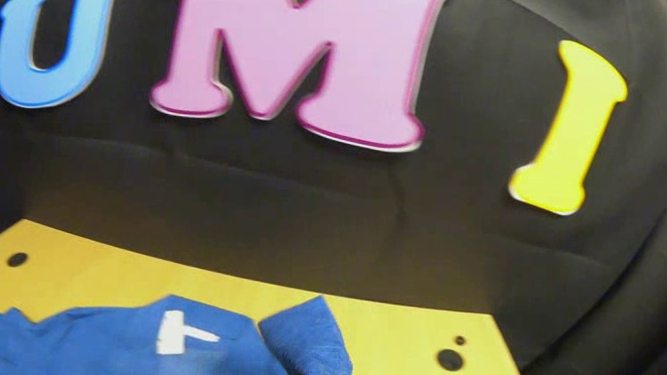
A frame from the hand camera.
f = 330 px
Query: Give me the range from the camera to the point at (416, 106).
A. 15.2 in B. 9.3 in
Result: A.
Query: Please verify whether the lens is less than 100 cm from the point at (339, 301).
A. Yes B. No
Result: A.
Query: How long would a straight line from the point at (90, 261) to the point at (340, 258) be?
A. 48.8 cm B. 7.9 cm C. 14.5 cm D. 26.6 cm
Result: A.
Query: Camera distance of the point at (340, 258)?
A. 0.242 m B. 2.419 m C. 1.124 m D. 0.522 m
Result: D.
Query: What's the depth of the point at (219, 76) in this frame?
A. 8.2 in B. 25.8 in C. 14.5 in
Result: C.
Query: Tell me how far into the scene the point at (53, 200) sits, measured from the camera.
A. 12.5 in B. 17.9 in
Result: B.
